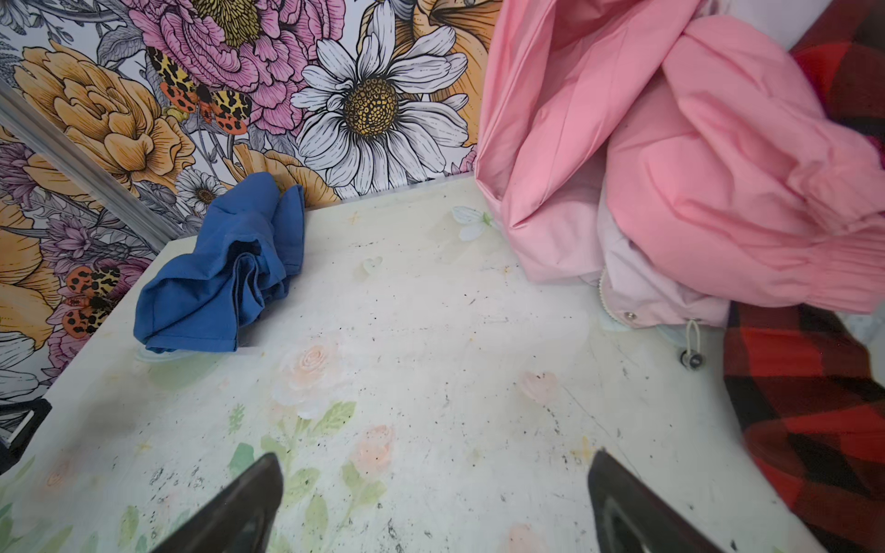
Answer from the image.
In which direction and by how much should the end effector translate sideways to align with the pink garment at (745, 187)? right 20.1 cm
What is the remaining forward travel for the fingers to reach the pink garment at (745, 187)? ~14.1 cm
